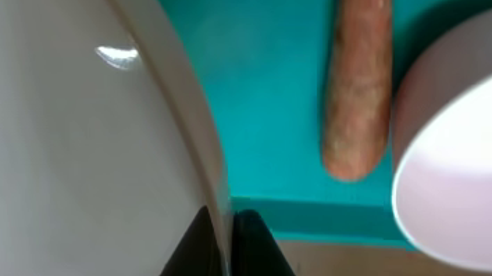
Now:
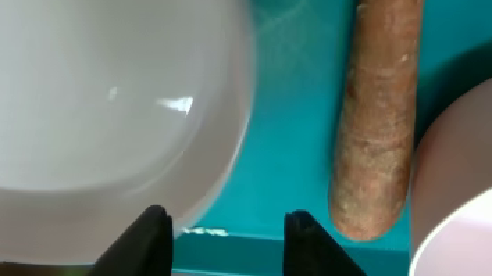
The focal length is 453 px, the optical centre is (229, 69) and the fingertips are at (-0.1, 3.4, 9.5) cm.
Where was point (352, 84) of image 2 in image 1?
[340, 31]
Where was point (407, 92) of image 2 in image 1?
[385, 35]
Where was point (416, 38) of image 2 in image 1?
out of view
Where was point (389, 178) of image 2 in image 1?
[372, 114]
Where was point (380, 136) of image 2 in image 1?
[363, 75]
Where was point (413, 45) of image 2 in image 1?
out of view
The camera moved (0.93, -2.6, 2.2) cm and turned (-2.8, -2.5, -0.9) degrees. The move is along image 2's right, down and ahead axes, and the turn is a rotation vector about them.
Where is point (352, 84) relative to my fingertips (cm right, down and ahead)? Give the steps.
In image 1: (340, 31)
Lens distortion: small
Corrected for the turn = (340, 31) rotated by (2.8, 2.5, 0.9) degrees = (363, 10)
Disparity in y = 10 − 84 = -74 px
Pixels from centre = 10 − 69 = -59 px
Depth = (focal length × move down − pixels from centre × move ahead) ÷ disparity = (453 × (-2.6) − (-59) × 2.2) ÷ (-74) = (-1177.8 − (-129.8)) ÷ (-74) = -1048 ÷ (-74) = 14.2 cm
Right of the camera = (x − centre x) × depth ÷ focal length = (352 − 229) × 14.2 ÷ 453 = 3.9 cm
Down from the camera = (y − centre y) × depth ÷ focal length = (84 − 69) × 14.2 ÷ 453 = 0.5 cm
From the fingertips = (right, down, depth) − fingertips = (3.9, 0.5, 14.2) − (-0.1, 3.4, 9.5) = (4.0, -2.9, 4.7) cm
Is that point where the fingertips would close? no
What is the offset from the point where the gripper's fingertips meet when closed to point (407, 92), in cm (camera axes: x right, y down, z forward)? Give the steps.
In image 1: (385, 35)
Lens distortion: small
Corrected for the turn = (385, 35) rotated by (2.8, 2.5, 0.9) degrees = (409, 15)
Disparity in y = 15 − 92 = -77 px
Pixels from centre = 15 − 69 = -54 px
Depth = (focal length × move down − pixels from centre × move ahead) ÷ disparity = (453 × (-2.6) − (-54) × 2.2) ÷ (-77) = (-1177.8 − (-118.8)) ÷ (-77) = -1059 ÷ (-77) = 13.8 cm
Right of the camera = (x − centre x) × depth ÷ focal length = (407 − 229) × 13.8 ÷ 453 = 5.4 cm
Down from the camera = (y − centre y) × depth ÷ focal length = (92 − 69) × 13.8 ÷ 453 = 0.7 cm
From the fingertips = (right, down, depth) − fingertips = (5.4, 0.7, 13.8) − (-0.1, 3.4, 9.5) = (5.5, -2.7, 4.3) cm
Is that point where the fingertips would close? no
